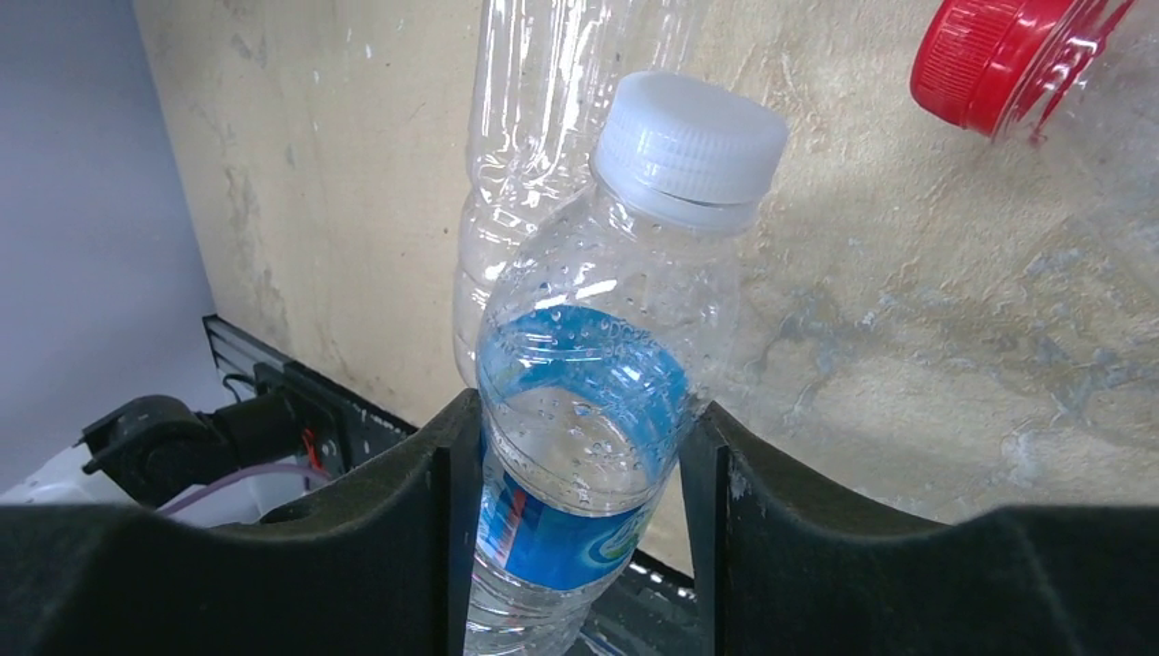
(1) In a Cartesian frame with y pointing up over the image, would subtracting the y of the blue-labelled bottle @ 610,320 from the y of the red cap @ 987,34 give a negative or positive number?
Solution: positive
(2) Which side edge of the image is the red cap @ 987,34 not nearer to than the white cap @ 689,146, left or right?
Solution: left
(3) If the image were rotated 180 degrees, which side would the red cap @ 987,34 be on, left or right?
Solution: left
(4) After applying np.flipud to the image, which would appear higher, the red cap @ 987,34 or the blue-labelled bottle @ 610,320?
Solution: the blue-labelled bottle
